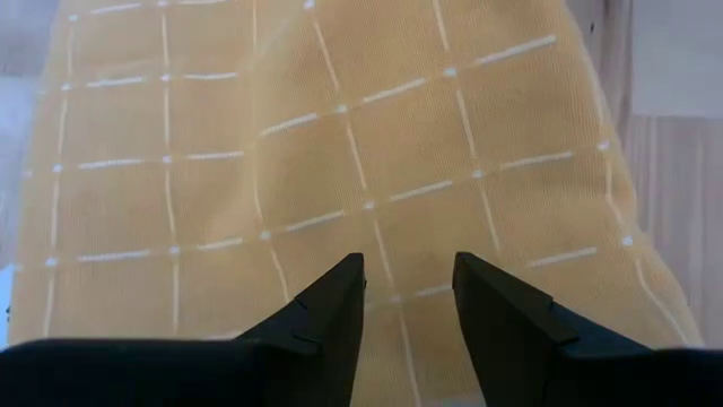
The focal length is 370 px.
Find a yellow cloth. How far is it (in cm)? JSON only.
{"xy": [275, 135], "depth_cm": 15.4}
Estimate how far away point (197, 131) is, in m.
0.168
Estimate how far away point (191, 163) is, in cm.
16.5
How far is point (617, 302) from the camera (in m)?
0.117
